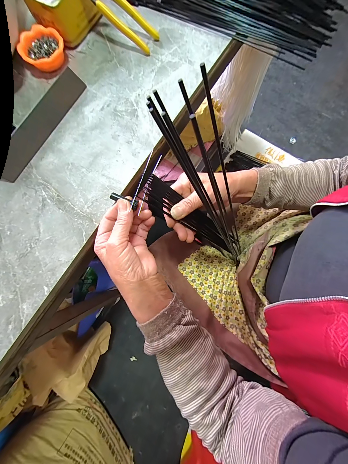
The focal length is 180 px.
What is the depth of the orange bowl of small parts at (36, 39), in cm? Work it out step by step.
Edge pixels: (16, 48), (64, 48)
Real span: about 8.6 cm
Span in pixels = 64 - 16 = 48 px
Depth = focal length * real span / span in pixels = 180 * 8.6 / 48 = 32.2 cm
